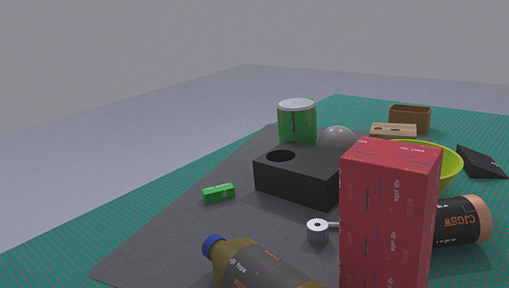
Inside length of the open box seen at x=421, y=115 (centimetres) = 7.8
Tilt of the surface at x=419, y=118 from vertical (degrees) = 0
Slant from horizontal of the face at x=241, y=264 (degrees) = 29
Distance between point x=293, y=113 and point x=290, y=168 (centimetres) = 13.3
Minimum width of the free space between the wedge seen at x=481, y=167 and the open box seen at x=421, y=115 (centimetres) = 11.7
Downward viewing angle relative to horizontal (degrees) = 23
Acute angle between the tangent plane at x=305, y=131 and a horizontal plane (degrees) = 90
